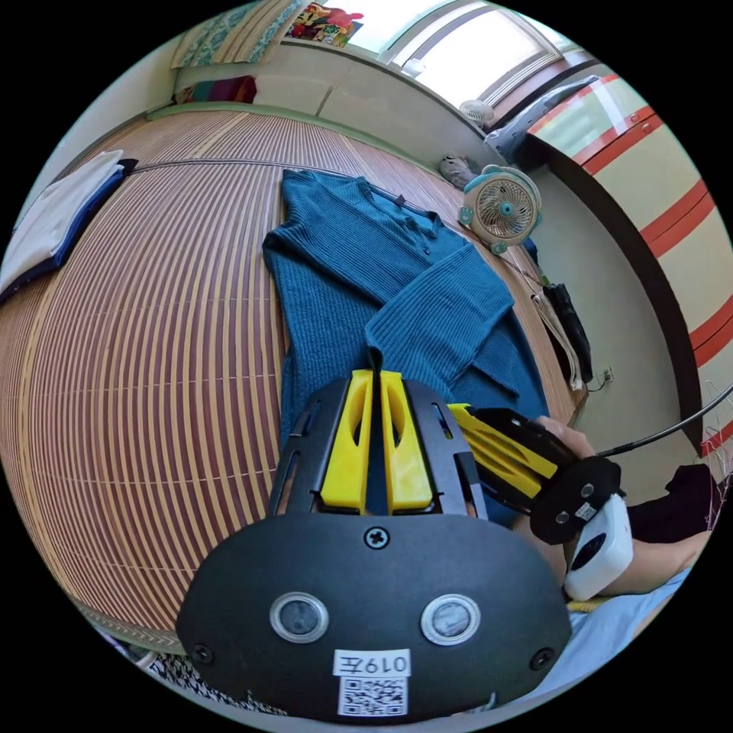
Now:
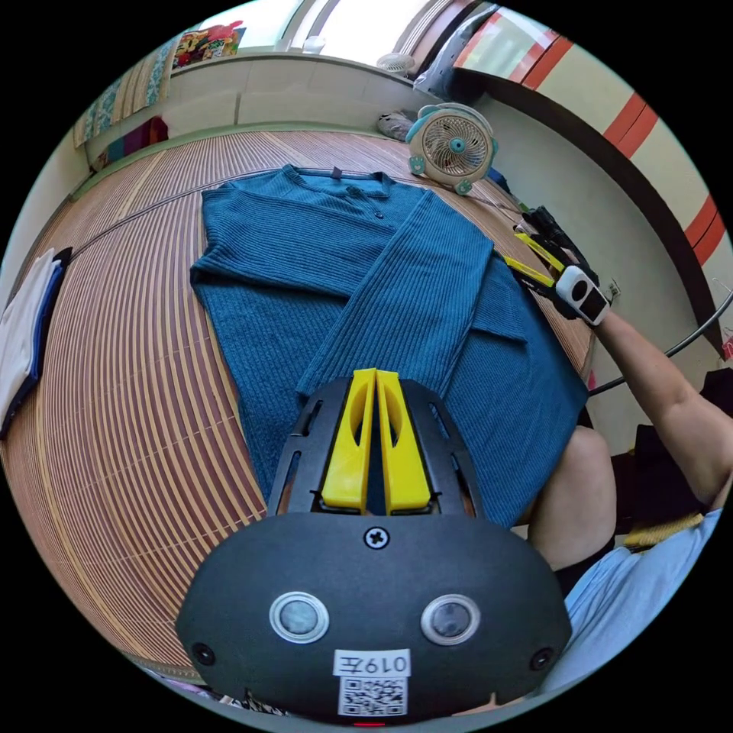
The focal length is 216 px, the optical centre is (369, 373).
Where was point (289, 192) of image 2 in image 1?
[358, 202]
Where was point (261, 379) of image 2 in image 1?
[312, 350]
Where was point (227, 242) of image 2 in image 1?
[306, 225]
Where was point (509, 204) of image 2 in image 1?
[534, 274]
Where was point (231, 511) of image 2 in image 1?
[242, 462]
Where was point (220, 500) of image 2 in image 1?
[234, 448]
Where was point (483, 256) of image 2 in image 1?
[499, 310]
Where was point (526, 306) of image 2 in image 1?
[526, 366]
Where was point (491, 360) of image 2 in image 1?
[486, 399]
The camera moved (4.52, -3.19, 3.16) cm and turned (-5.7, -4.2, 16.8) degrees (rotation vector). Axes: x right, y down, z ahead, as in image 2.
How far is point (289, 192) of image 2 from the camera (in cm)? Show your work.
In image 1: (358, 202)
Lens distortion: too large to triangulate
Estimated depth ≈ 29.7 cm
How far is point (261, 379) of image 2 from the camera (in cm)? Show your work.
In image 1: (312, 350)
Lens distortion: too large to triangulate
Estimated depth ≈ 17.1 cm
